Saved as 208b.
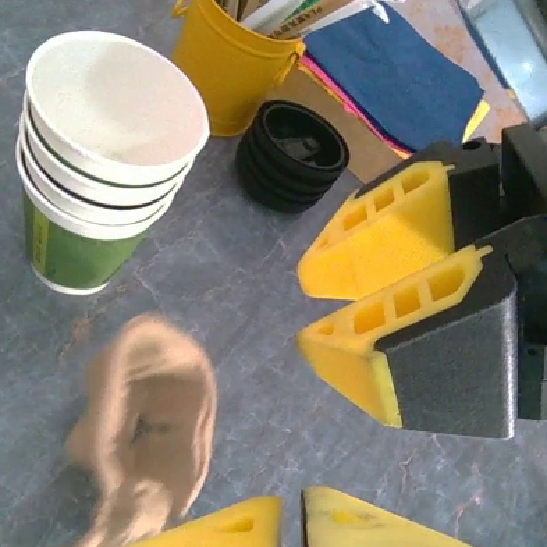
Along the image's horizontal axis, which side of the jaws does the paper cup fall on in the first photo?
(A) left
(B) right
(A)
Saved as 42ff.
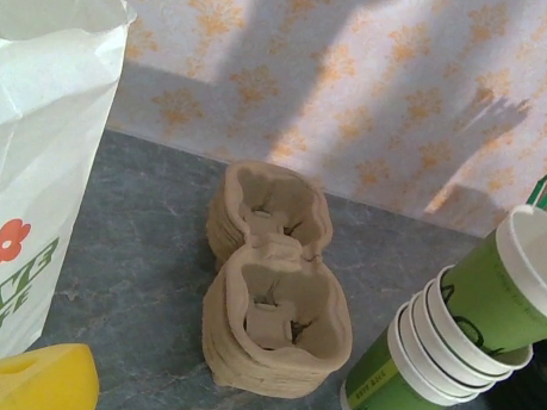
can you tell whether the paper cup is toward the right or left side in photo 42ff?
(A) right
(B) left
(A)
